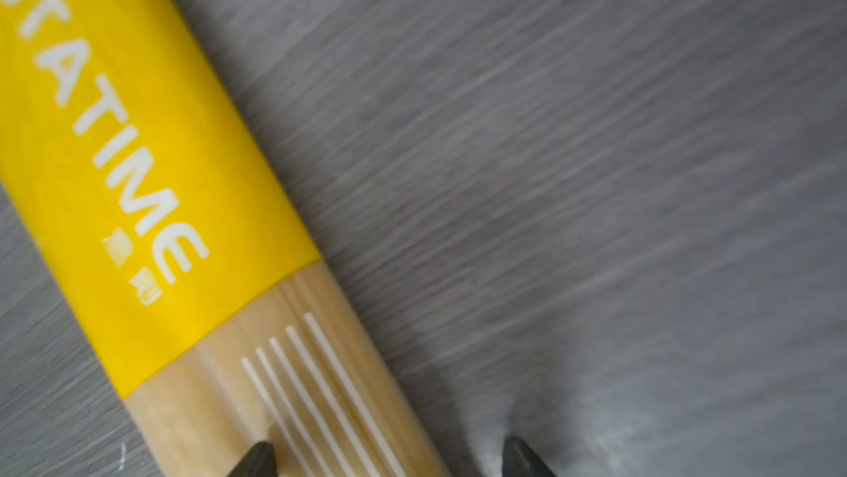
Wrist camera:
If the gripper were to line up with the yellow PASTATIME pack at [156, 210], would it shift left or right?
left

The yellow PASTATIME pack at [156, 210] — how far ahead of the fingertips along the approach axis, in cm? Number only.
2.5

